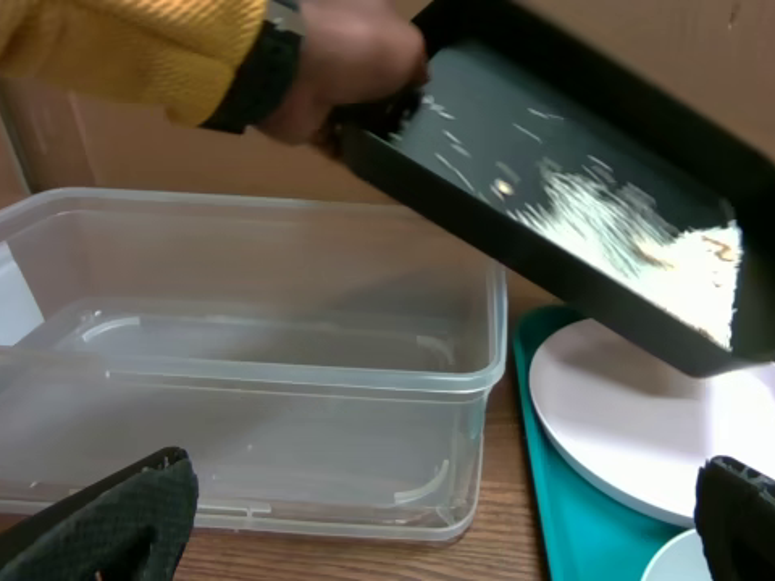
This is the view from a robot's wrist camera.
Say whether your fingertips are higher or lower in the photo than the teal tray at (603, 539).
higher
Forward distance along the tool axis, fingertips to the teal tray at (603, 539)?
11.4 cm
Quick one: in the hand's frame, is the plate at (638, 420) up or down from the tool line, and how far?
down: 15.0 cm
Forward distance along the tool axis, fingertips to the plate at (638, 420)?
19.6 cm
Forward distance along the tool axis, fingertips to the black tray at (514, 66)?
33.1 cm
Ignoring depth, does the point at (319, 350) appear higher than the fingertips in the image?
yes
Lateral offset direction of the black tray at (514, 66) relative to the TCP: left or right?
right
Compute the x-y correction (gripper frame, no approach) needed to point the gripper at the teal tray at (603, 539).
right: 7.9 cm and down: 16.0 cm
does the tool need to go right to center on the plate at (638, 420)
yes
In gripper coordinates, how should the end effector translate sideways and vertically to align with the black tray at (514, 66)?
right: 4.6 cm and up: 5.3 cm
